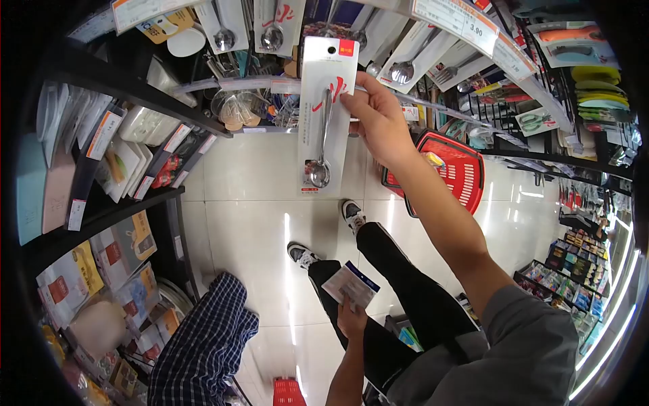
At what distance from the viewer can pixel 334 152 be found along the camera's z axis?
0.275 m

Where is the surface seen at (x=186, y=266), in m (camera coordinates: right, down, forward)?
(-0.684, 0.297, 0.770)

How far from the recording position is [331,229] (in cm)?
104.8

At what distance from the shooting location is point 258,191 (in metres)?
0.896

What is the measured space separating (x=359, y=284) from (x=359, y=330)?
0.189m

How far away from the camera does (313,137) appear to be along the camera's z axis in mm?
261

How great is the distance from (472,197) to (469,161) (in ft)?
0.566

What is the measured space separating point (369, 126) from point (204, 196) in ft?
2.898

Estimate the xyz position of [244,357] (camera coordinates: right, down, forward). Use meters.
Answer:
(-0.599, 1.059, 1.044)

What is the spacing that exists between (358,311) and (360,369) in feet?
0.625

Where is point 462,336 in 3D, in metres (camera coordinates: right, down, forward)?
(0.317, 0.322, 0.350)

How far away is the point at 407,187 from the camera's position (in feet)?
0.893

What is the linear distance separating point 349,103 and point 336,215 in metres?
0.822

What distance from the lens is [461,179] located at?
0.899 metres

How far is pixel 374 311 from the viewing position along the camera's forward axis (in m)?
1.170

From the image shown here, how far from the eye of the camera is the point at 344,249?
1023 millimetres

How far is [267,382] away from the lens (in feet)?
3.731

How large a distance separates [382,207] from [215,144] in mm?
861
